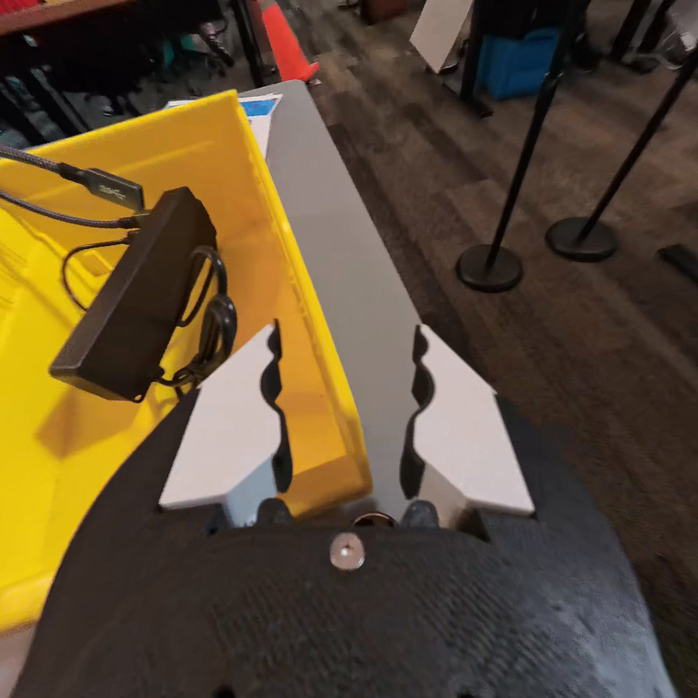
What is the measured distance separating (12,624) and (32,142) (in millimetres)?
2392

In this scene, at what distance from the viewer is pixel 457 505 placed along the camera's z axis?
0.213ft

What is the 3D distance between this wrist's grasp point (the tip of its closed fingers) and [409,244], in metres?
1.253

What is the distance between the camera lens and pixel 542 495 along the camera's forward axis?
62 millimetres

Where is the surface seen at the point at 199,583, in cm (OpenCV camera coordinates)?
(-2.3, 3.7, 4.6)

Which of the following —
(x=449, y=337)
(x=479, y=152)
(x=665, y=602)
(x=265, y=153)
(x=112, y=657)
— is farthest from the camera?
(x=479, y=152)

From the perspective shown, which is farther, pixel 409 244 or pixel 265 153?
pixel 409 244

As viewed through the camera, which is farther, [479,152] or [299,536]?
[479,152]

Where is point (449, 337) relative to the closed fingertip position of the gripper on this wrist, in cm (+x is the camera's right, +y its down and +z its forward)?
(35.2, -2.4, 87.4)

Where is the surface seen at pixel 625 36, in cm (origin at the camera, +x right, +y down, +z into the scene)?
(170.5, -192.8, 180.9)

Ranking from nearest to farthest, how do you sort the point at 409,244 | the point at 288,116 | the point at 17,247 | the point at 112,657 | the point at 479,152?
the point at 112,657, the point at 17,247, the point at 288,116, the point at 409,244, the point at 479,152

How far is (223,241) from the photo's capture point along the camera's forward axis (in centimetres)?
30.1

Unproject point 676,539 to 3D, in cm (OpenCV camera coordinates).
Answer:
(76.0, 44.2, 68.0)

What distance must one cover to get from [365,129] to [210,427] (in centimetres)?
229.2

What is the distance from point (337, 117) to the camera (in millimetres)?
2013

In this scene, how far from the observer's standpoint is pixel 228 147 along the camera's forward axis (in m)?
0.250

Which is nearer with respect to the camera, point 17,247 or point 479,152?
point 17,247

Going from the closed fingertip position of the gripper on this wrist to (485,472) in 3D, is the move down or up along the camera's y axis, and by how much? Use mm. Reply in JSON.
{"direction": "down", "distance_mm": 43}

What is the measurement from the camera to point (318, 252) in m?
0.274

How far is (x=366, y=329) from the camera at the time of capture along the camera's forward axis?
223 mm

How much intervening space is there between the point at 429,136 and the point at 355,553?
7.129 ft

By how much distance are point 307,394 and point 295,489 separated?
8.2cm

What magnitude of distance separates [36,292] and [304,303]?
0.818 ft

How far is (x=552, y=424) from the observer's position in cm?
84.1

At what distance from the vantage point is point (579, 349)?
94.6cm

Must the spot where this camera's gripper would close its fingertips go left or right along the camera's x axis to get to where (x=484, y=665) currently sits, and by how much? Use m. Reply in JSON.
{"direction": "right", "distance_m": 0.018}

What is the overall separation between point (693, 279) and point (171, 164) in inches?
60.98
